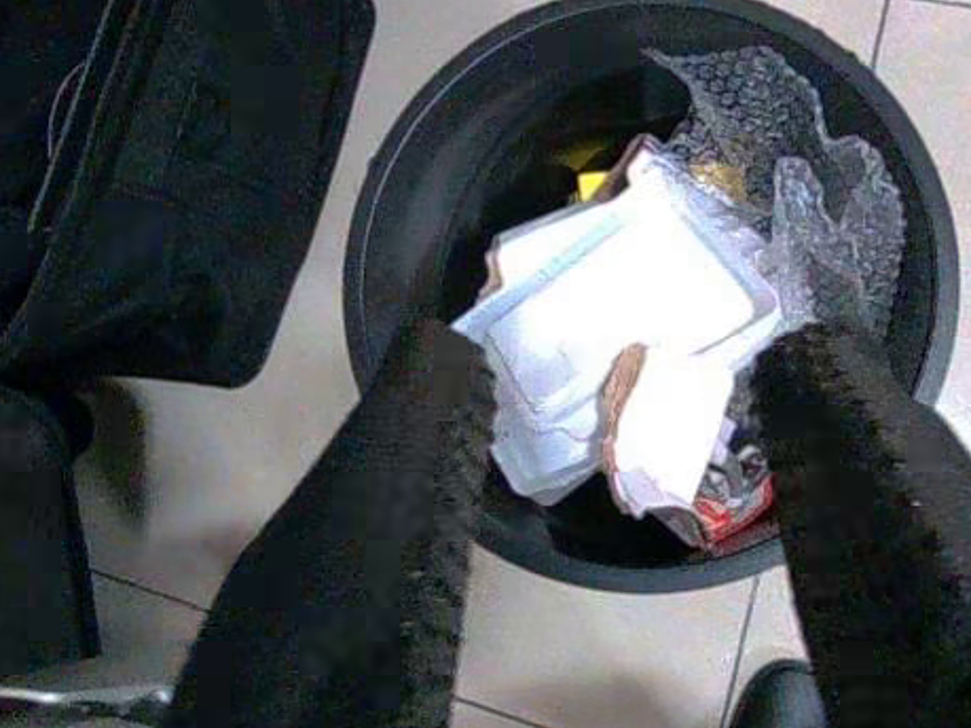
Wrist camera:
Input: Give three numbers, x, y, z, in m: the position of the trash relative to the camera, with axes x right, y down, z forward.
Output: (0.043, 0.046, 0.379)
